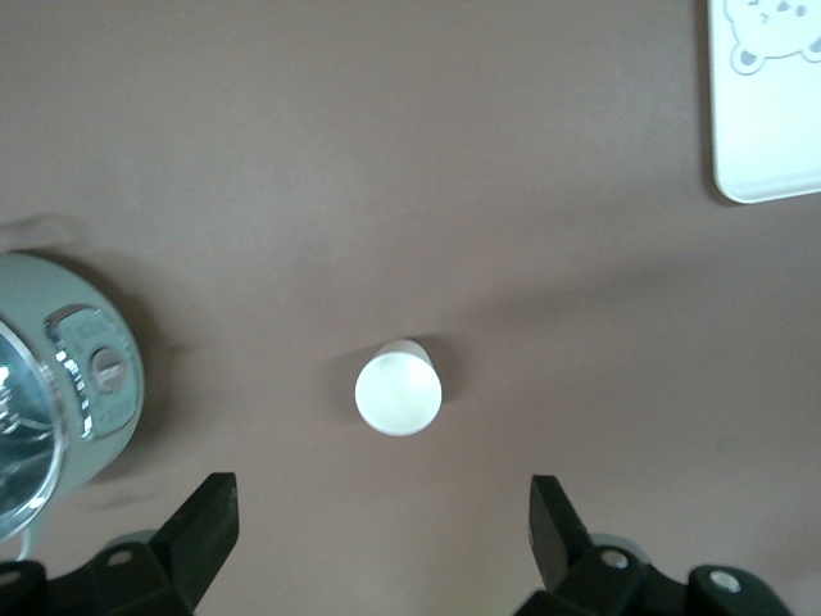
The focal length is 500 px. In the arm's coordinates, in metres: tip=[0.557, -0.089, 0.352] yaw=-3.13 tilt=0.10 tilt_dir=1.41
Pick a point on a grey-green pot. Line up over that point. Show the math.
Grey-green pot: at (53, 385)
Spot straight below the gripper: (410, 311)
Gap right in the image ≈ -0.283 m
Gap up in the image ≈ -0.031 m
Image right, in the arm's axes = (cos(yaw), sin(yaw)) = (cos(-3.13), sin(-3.13)) = (-1.000, -0.012)
Image up, in the arm's axes = (-sin(yaw), cos(yaw)) = (0.012, -1.000)
Move = gap right × image right + gap up × image up = -0.283 × (-1.000, -0.012) + (-0.031) × (0.012, -1.000) = (0.283, 0.034) m
New position = tip + move = (0.557, -0.089) + (0.283, 0.034) = (0.840, -0.055) m
Distance to move = √(0.283² + 0.034²) = 0.285 m
Already lined up (within 0.02 m)? 0.285 ≥ 0.02, so no
